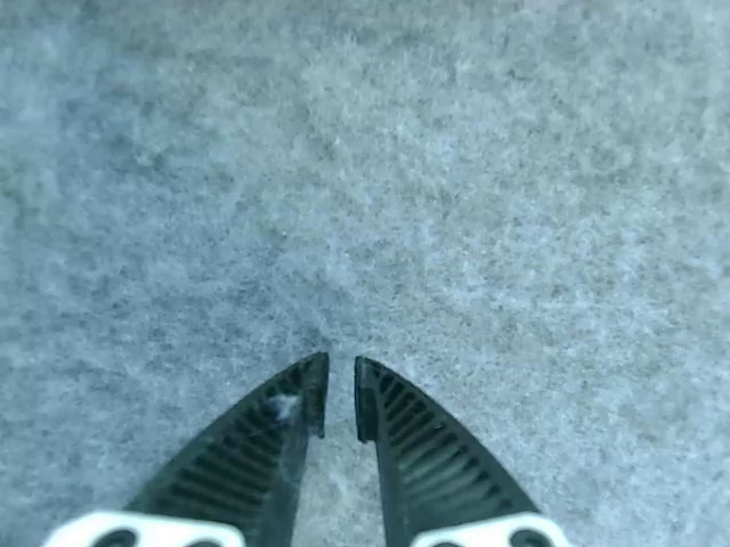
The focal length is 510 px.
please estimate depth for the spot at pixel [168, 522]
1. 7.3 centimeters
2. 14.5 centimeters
1.
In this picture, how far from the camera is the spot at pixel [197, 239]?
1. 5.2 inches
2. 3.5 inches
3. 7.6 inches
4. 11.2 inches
1.
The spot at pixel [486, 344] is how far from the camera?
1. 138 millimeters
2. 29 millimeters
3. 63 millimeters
1.
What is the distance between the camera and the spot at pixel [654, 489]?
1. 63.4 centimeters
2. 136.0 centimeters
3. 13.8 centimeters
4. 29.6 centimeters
3.
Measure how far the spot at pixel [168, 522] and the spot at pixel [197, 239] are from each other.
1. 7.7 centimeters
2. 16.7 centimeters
1.
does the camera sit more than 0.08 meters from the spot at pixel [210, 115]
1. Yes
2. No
1.
